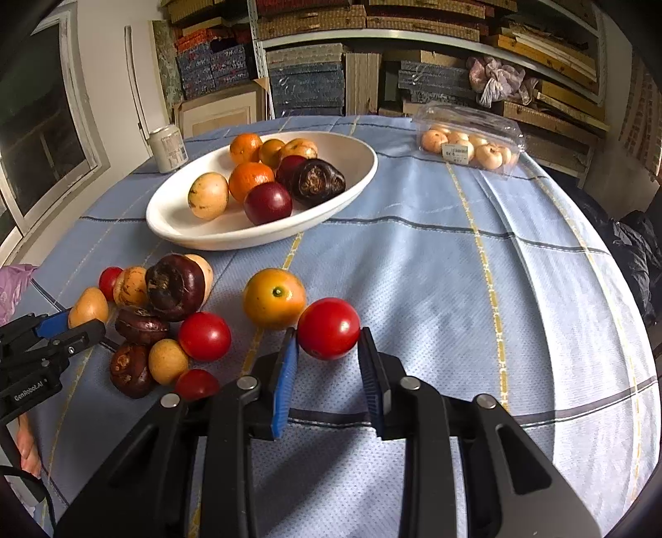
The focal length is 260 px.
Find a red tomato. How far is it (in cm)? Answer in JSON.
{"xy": [329, 325], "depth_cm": 11.3}
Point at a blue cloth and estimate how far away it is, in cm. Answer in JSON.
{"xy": [479, 277], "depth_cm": 16.8}
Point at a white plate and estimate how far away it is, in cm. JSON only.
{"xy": [171, 219], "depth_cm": 22.9}
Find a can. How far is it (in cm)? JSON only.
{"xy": [166, 142], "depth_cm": 34.9}
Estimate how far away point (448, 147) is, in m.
0.300
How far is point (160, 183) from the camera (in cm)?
35.8
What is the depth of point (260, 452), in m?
0.103
